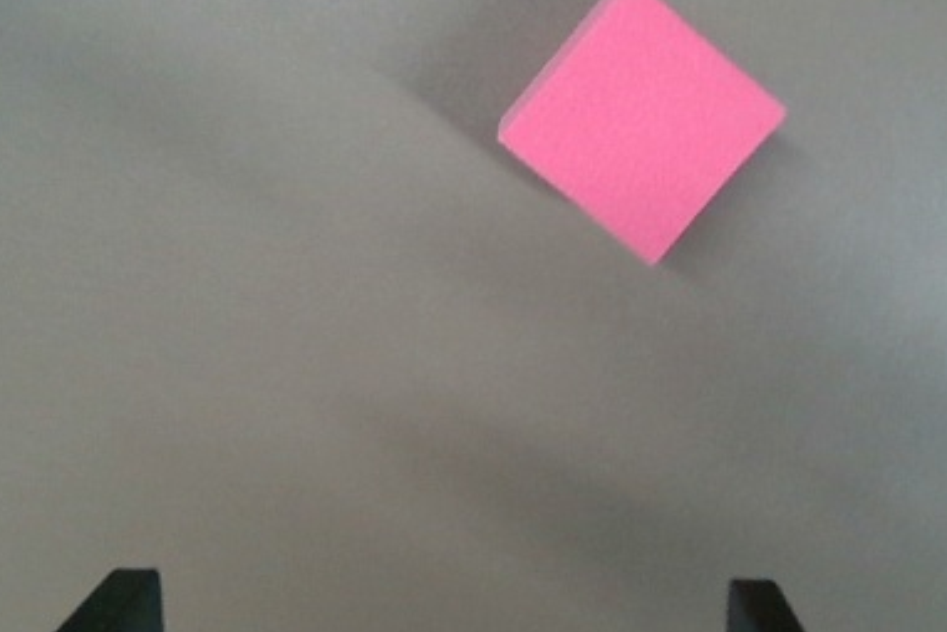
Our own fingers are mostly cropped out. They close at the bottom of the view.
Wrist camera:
Q: distance left right from fingers to the pale pink block? (in centimeters) Tell me briefly.
A: About 4.8 centimeters to the right.
Q: Along the gripper's pointing direction, would the pale pink block lie beyond a 7.6 centimeters advance?
A: Yes
